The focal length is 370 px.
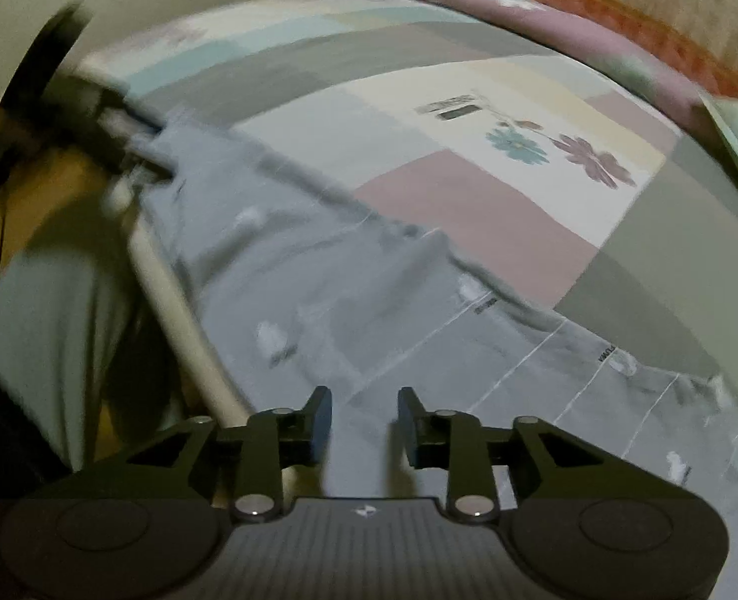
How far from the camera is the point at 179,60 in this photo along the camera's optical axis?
51.2cm

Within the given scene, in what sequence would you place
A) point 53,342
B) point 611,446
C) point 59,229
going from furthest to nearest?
point 59,229 → point 53,342 → point 611,446

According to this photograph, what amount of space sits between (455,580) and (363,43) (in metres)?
0.69

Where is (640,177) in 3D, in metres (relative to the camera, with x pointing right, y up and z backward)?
(0.347, 0.159, -0.365)

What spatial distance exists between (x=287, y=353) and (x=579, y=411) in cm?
17.6

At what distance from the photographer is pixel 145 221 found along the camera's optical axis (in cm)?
26.4

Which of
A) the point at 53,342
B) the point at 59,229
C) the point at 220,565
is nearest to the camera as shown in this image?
the point at 220,565

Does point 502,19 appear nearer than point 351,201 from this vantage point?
No

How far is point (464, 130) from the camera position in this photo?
0.37 metres

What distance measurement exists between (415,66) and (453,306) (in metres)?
0.43

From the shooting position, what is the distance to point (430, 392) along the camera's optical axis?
196mm

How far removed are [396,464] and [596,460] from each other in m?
0.12

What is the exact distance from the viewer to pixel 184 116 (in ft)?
1.17

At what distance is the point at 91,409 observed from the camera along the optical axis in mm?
243

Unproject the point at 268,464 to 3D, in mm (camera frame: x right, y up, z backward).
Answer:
(-21, -34, -71)

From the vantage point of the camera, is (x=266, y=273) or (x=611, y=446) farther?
(x=266, y=273)

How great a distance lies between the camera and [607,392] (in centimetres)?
19.6

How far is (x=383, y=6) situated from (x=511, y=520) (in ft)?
3.55

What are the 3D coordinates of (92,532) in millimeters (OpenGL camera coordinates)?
(-43, -36, -37)

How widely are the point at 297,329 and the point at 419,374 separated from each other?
75 millimetres

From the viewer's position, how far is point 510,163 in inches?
13.36

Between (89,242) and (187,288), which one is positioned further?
(89,242)

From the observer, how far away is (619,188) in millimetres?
341
